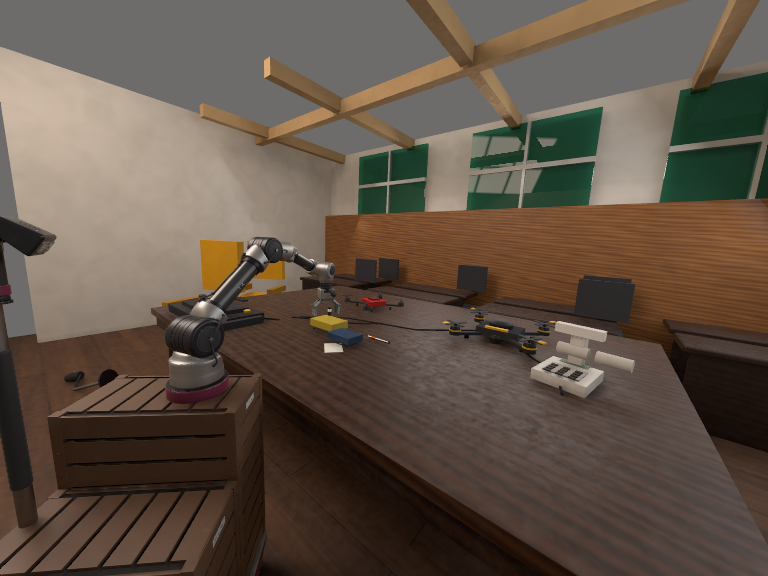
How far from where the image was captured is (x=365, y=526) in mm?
1393

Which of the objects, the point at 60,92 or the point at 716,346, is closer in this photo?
the point at 716,346

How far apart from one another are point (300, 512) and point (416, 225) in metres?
4.410

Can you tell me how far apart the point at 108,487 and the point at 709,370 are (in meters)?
3.603

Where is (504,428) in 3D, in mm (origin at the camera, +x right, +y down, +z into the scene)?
(405, 473, 953)

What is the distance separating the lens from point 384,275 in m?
5.322

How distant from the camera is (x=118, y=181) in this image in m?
3.816

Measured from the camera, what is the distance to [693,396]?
2.260m

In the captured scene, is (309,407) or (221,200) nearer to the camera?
(309,407)

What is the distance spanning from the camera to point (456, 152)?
4.670 meters

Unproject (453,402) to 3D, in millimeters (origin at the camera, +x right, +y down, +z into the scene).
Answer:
(269, 444, 1099)

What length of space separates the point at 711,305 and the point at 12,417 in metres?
4.885

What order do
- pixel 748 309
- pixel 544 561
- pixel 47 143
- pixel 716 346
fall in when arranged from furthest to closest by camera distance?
pixel 47 143
pixel 748 309
pixel 716 346
pixel 544 561

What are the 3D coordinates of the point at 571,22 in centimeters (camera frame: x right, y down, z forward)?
(143.9, -203.8, 217.5)

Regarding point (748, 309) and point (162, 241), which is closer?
point (748, 309)

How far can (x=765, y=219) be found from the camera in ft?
8.849

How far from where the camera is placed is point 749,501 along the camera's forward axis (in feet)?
5.351

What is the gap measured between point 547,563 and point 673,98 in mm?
4626

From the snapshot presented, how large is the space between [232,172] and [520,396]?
18.013 feet

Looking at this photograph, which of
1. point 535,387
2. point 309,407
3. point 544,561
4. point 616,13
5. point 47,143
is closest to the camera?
point 544,561

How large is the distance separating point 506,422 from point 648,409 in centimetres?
62.0

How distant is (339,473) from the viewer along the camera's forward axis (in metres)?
1.704

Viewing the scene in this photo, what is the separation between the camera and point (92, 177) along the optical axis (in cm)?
362.5
